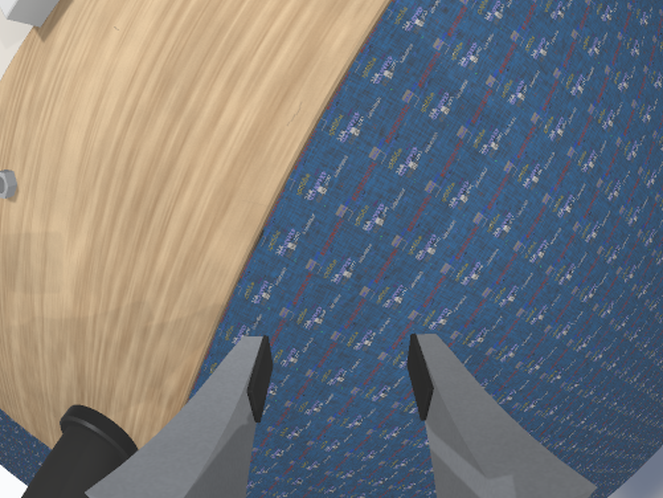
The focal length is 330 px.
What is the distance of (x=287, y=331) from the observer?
107.3 cm

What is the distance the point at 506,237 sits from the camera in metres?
0.969

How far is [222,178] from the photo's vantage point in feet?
0.550

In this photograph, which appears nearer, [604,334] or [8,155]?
[8,155]

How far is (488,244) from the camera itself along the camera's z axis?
97.7 cm

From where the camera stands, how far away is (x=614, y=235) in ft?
3.173

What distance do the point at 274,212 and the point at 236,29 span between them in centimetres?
80.7

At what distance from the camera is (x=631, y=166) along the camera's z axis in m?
0.875

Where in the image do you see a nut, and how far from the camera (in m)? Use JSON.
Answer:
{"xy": [8, 180], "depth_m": 0.154}

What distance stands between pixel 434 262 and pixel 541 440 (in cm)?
136.1

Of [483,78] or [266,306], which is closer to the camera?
[483,78]

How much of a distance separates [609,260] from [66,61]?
1.554 metres

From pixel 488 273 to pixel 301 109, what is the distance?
1.019 m

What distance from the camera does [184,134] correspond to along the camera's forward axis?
0.159 m

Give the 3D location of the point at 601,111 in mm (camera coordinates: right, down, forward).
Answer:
(943, -479, 817)

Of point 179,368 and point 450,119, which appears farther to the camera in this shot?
point 450,119

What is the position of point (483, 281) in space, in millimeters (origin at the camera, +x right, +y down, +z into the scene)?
(505, 108, 1019)

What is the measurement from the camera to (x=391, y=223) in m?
0.953
